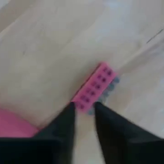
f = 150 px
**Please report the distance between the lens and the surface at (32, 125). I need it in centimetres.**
13.8 cm

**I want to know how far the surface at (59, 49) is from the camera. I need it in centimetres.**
13.4 cm

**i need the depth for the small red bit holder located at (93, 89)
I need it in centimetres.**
13.6 cm

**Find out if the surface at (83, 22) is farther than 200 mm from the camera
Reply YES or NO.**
NO

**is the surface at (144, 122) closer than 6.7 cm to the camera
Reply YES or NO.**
NO

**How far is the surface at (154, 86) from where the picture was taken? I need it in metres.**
0.159 m

